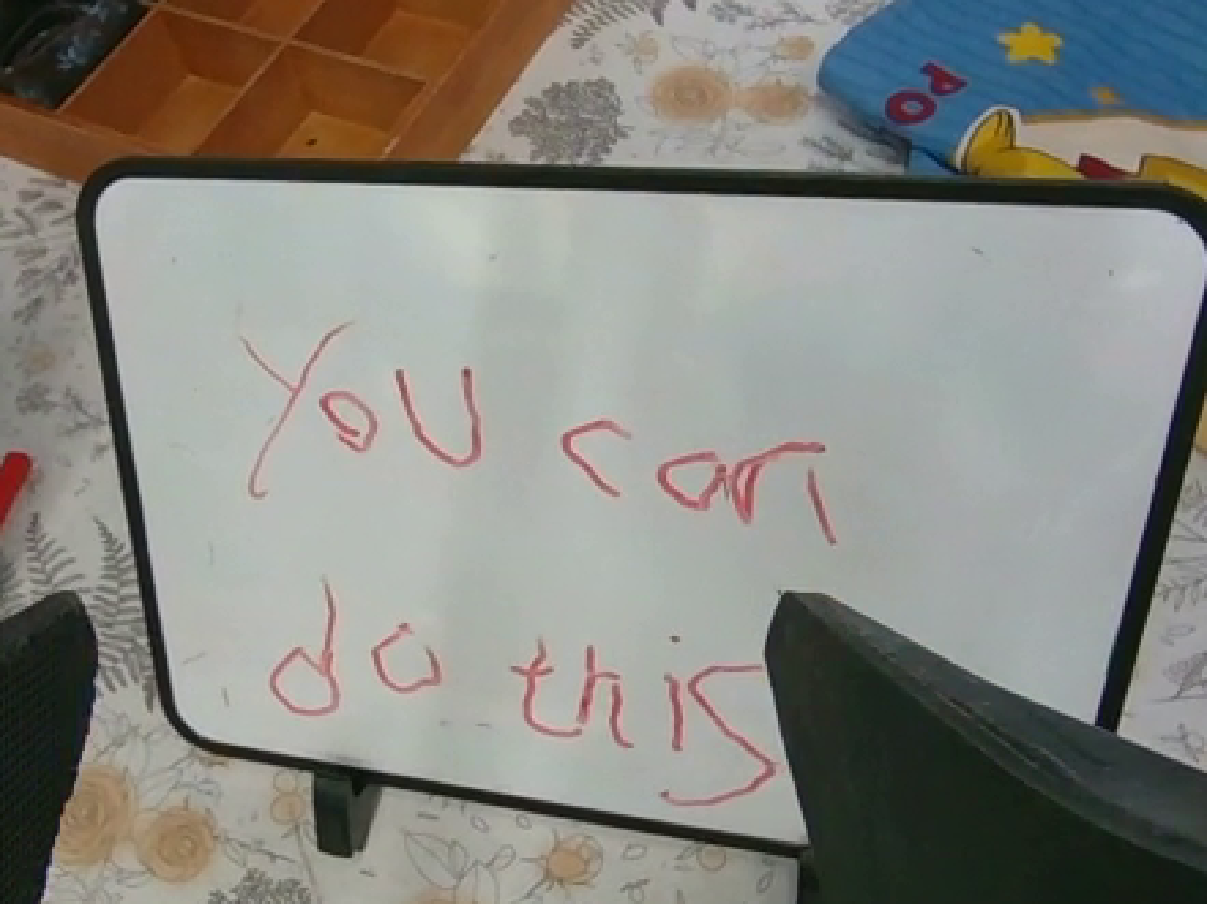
Prompt: To reach the whiteboard at (539, 411), which is stationary, would the cloth at (1118, 42) move closer to the camera or farther from the camera?
Response: closer

Prompt: in the photo, does the cloth at (1118, 42) have to go down or up to get to the whiteboard at (539, 411)?
Response: down

Prompt: For the whiteboard at (539, 411) to reach the wooden compartment tray at (339, 42), which vertical direction in the image does it need to move?
Response: up

Prompt: In the wrist camera image, does the wooden compartment tray at (339, 42) need to be moved right or left to be at the whiteboard at (539, 411)?
Response: right

Prompt: Compared to the cloth at (1118, 42), is the wooden compartment tray at (339, 42) more to the left or to the right in this photo?
Response: left

Prompt: Would carrying the whiteboard at (539, 411) to the wooden compartment tray at (339, 42) move it farther from the camera or closer to the camera?
Response: farther

